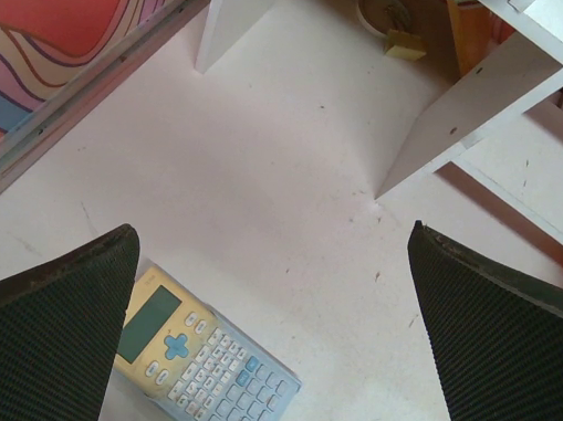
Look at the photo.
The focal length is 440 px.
L/R of the calculator w.r.t. gripper ... left
forward gap from fingertips along the approach axis to the calculator ... 0.021 metres
